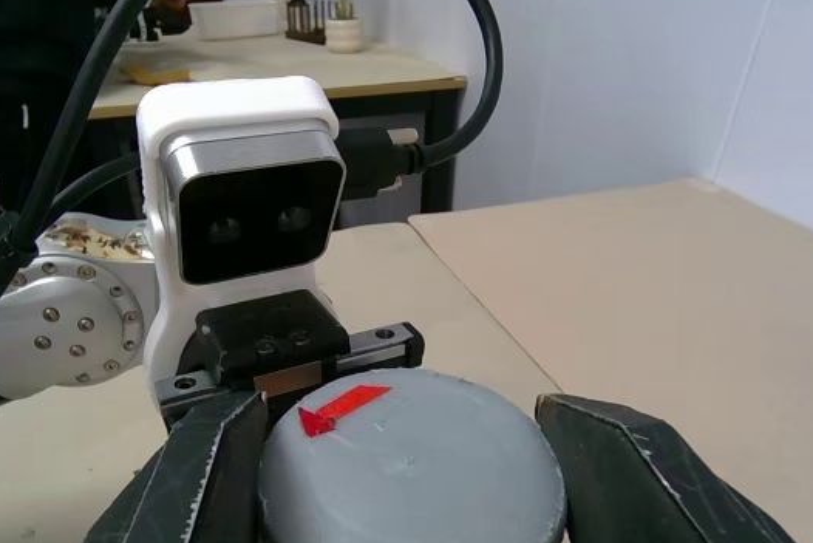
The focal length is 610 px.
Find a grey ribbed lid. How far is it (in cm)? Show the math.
Location: (415, 519)
Endpoints: (263, 507), (564, 507)
Size in pixels = 564 - 263 = 301 px
Physical size ≈ 4.2 cm
Distance = focal length * physical size / size in pixels = 610 * 4.2 / 301 = 8.5 cm
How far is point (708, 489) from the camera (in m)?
0.07
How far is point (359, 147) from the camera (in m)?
0.16
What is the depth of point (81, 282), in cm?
20.8
